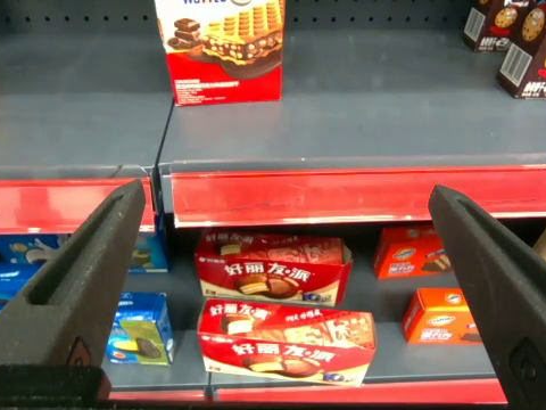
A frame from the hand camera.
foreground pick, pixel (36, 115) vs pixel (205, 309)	Pixel (36, 115)
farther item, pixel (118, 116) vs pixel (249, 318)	Pixel (249, 318)
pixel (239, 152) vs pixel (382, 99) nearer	Pixel (239, 152)
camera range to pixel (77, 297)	8 centimetres
